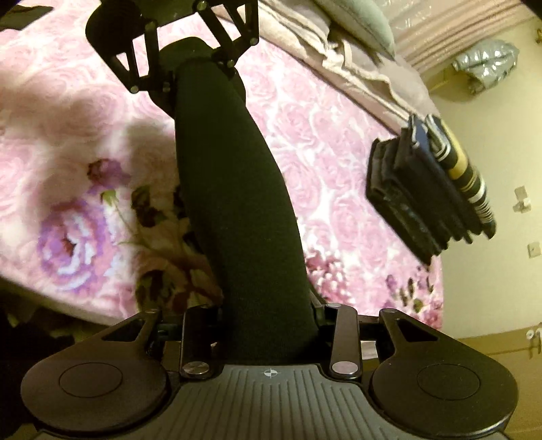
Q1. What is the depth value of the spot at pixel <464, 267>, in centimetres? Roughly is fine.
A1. 156

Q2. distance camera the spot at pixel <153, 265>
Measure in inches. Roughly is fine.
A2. 9

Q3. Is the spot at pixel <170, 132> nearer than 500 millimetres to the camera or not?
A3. Yes.

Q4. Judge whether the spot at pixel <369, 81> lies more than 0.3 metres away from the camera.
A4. Yes.

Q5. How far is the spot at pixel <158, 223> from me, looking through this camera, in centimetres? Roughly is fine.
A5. 25

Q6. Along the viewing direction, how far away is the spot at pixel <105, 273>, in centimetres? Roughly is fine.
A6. 21

